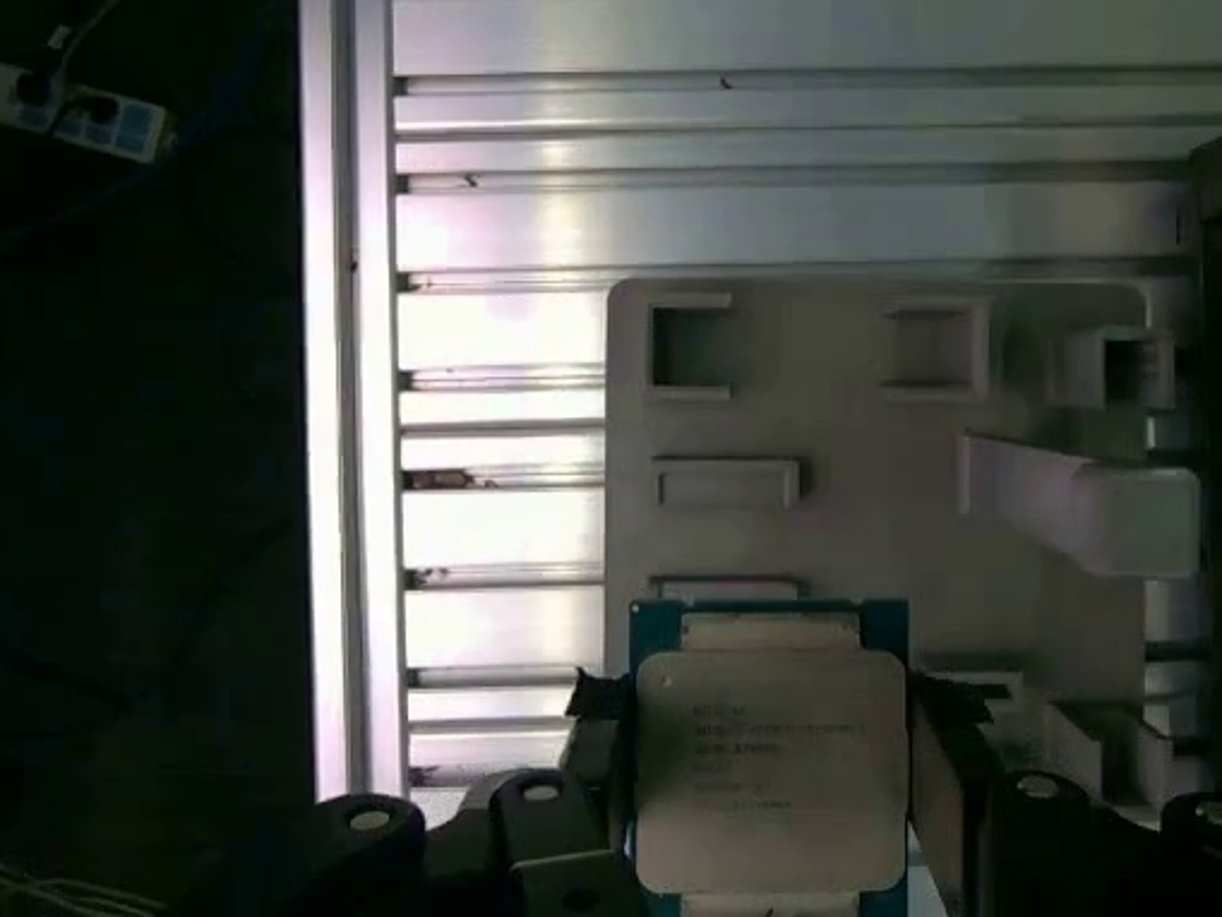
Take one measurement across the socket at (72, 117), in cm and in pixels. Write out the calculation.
Real size ≈ 7.4 cm
Opposite edges: (65, 143), (81, 85)
Size in pixels = √((81 - 65)² + (143 - 85)²) = 60 px
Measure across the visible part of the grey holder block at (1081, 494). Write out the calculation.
Real size ≈ 2.8 cm
Opposite edges: (1071, 558), (1087, 458)
Size in pixels = √((1087 - 1071)² + (558 - 458)²) = 101 px
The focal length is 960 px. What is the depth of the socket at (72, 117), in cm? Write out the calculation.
Depth = focal length × real size / size in pixels = 960 × 7.4 / 60 = 118.4 cm
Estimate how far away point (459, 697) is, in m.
0.381
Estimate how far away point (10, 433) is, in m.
1.162
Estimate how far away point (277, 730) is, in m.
1.171
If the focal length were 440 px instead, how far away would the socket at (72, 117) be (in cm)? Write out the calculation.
Depth = focal length × real size / size in pixels = 440 × 7.4 / 60 = 54.3 cm
